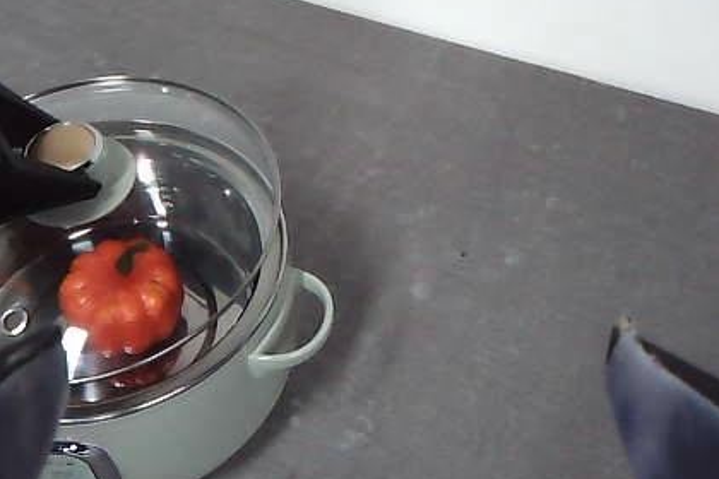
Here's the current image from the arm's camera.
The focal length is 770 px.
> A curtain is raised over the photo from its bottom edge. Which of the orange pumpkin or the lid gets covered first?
the orange pumpkin
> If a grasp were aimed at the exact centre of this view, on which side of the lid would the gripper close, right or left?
right
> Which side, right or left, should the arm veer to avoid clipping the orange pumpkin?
right
